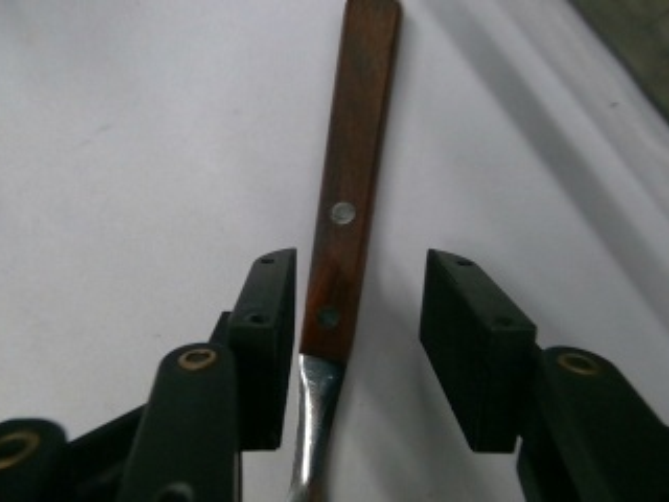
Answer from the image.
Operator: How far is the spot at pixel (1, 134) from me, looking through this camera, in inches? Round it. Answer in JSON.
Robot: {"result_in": 6}
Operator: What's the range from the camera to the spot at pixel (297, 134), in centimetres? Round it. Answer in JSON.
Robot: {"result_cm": 13}
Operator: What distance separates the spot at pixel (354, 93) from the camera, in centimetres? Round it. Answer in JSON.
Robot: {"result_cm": 12}
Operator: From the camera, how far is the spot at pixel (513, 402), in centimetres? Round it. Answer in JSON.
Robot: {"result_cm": 7}
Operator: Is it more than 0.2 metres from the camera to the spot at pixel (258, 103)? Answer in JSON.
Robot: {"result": false}
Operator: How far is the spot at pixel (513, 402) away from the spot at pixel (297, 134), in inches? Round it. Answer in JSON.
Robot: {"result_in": 4}
